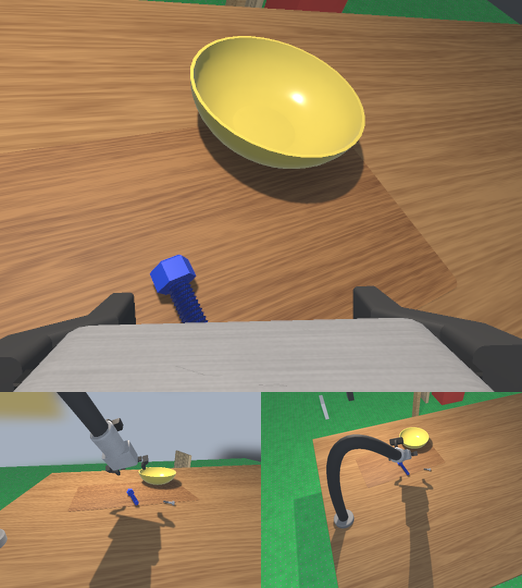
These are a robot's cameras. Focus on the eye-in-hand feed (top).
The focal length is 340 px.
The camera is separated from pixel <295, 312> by 10.2 in.
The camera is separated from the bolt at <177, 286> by 8.8 in.
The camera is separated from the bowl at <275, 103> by 15.6 in.
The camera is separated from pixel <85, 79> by 13.2 in.
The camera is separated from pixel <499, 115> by 22.0 in.
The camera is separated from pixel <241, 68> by 15.1 in.
